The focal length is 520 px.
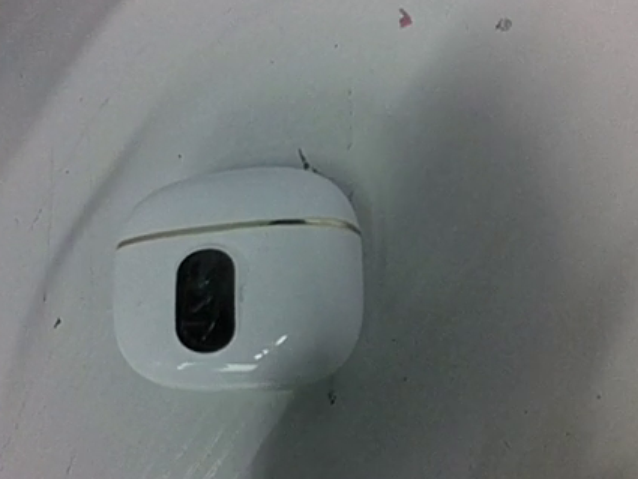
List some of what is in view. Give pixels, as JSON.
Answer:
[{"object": "dark oval window", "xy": [206, 301]}]

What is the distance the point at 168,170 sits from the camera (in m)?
0.134

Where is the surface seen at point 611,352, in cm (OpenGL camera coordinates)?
(6.1, -2.3, -9.4)

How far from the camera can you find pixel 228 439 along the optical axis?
0.109 metres

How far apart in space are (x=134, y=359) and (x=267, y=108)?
7.0 cm

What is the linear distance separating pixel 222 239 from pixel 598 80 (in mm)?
96

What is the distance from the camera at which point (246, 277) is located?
9.4 centimetres

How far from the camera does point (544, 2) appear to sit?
0.121 metres

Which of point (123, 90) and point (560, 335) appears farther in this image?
point (123, 90)

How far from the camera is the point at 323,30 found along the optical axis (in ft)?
0.440

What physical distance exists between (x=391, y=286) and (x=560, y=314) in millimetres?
37

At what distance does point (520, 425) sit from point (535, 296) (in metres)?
0.027

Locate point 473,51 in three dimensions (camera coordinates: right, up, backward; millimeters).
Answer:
(38, 48, -121)

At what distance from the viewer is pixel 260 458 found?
10.6cm

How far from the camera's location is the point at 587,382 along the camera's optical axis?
9.3cm

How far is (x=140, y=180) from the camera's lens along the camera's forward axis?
0.443 ft

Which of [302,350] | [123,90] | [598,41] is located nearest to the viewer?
[302,350]

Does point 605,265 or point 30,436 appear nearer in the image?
point 605,265
